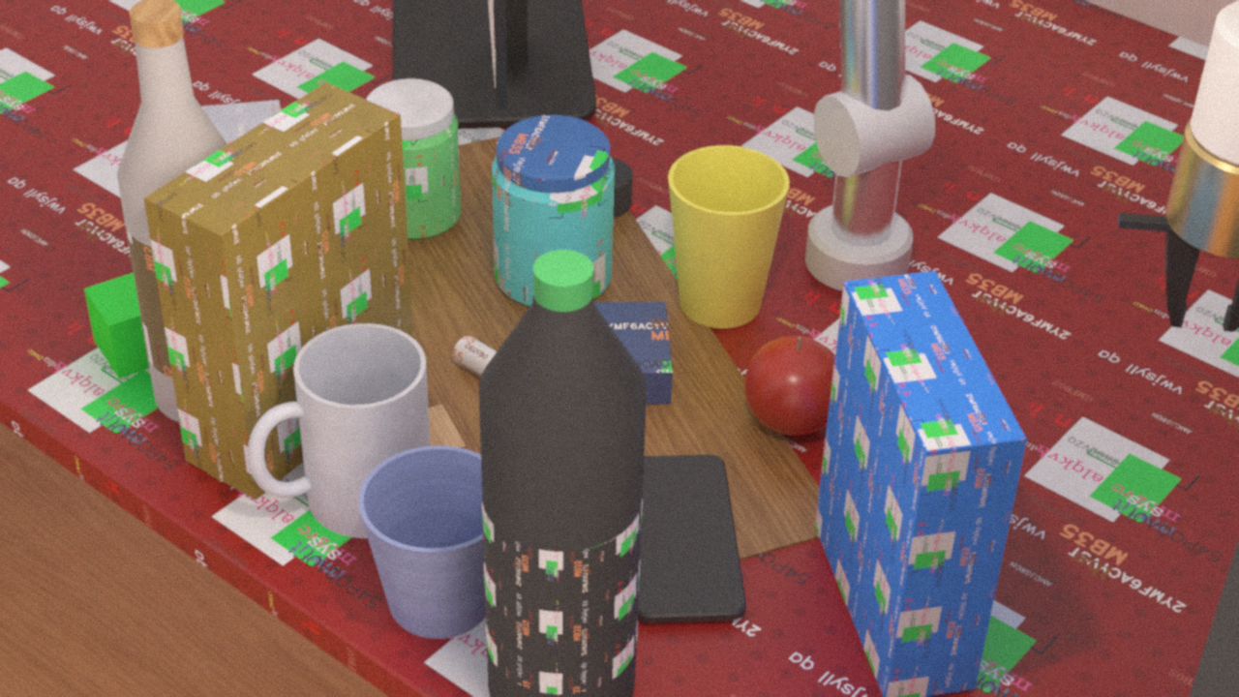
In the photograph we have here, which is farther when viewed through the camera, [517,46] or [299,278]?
[517,46]

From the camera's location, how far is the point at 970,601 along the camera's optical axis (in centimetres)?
113.1

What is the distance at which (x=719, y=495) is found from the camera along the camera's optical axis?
129.6 cm

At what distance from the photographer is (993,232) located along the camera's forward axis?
1544 millimetres

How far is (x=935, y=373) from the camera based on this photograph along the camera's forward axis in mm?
1094

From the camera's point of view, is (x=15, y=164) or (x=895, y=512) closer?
(x=895, y=512)

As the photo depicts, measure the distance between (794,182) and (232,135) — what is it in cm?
44.3

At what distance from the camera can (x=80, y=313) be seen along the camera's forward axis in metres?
1.44

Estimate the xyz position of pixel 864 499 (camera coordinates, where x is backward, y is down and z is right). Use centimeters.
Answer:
(-116.7, 8.9, 14.5)

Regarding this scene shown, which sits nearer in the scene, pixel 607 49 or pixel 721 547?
pixel 721 547

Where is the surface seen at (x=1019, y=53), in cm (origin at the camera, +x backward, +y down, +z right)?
(-175.1, -26.1, 35.4)

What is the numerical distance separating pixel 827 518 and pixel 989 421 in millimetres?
213

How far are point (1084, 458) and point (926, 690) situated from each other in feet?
0.83

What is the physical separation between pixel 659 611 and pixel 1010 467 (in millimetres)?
258

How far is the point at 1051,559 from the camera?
50.08 inches

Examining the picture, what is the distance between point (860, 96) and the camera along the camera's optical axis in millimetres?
1394

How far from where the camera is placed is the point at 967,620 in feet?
3.74
